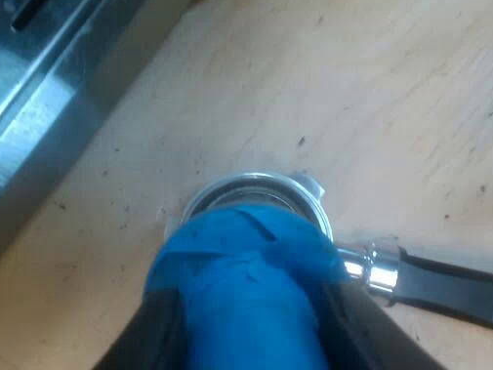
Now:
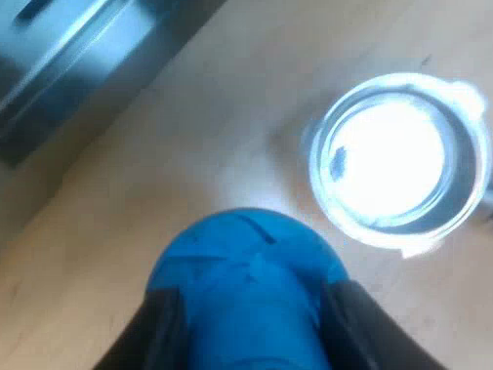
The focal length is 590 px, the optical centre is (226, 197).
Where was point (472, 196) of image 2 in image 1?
hidden
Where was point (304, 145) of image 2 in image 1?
hidden
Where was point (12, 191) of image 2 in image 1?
out of view
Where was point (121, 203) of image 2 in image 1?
[36, 314]
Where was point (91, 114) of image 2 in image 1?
out of view
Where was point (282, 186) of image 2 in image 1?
hidden
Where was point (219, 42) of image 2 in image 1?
[111, 152]
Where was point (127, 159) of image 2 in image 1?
[37, 272]
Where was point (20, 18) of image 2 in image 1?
out of view
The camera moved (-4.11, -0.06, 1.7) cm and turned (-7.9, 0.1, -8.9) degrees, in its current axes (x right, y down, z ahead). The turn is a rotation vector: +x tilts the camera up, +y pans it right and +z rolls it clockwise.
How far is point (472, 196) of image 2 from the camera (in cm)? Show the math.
In image 1: hidden, so can't triangulate
Estimated depth ~ 19.7 cm
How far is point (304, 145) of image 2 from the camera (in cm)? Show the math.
In image 1: hidden, so can't triangulate
Estimated depth ~ 23.7 cm
